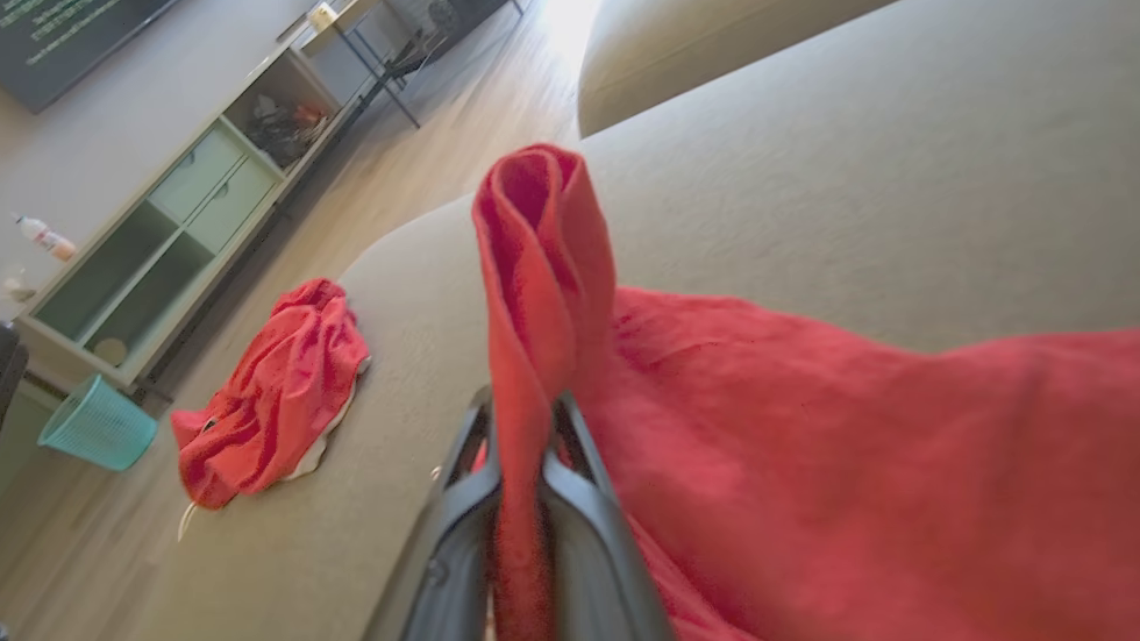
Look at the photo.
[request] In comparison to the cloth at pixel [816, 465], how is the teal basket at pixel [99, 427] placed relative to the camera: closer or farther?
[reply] farther
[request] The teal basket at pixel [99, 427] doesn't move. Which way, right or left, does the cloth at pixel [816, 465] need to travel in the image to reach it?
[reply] left
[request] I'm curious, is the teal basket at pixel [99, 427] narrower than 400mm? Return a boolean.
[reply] True
